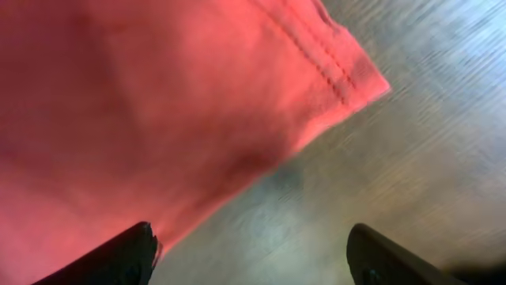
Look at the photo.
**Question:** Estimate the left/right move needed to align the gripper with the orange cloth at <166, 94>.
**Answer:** Probably 3.5 centimetres left.

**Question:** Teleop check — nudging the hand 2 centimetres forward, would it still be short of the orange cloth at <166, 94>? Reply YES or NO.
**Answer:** YES

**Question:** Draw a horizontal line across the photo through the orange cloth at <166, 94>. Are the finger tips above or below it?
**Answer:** In the photo, the finger tips are below the orange cloth at <166, 94>.

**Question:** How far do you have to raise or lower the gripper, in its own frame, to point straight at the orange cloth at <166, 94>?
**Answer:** Move 4.5 centimetres up.

